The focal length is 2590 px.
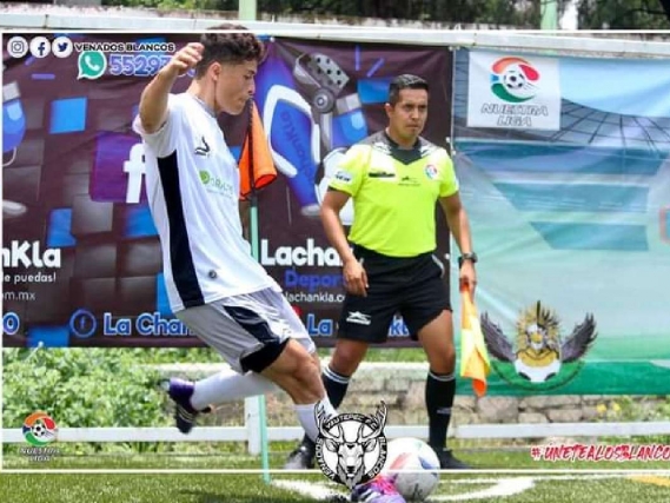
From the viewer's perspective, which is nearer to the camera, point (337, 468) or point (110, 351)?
point (337, 468)

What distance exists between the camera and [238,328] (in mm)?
9994

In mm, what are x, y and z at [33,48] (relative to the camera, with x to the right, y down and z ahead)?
(-1751, -1177, 15048)

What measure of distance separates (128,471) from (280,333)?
3346mm

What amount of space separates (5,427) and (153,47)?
2.41 meters

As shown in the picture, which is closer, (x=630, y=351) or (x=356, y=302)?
(x=356, y=302)

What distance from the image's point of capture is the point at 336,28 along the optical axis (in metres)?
15.5

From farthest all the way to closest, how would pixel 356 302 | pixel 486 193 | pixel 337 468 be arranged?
pixel 486 193, pixel 356 302, pixel 337 468

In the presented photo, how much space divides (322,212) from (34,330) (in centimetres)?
246

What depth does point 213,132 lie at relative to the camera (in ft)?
33.3

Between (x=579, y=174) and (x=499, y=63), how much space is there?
93 centimetres

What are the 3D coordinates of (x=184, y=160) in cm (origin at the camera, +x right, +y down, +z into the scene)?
(-57, -34, 984)

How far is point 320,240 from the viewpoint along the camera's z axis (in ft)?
50.8

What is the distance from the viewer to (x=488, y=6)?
30.8 meters

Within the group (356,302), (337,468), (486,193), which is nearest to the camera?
(337,468)

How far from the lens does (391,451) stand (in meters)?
11.2

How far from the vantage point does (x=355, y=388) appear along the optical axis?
16.7 meters

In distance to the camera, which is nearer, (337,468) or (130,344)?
(337,468)

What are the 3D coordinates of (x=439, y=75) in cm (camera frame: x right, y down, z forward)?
(64, -107, 1575)

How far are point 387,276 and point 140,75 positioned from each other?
2605 mm

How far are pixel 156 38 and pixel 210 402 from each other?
4.42 metres

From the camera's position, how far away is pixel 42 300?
15118 millimetres

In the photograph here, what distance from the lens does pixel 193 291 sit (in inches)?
393
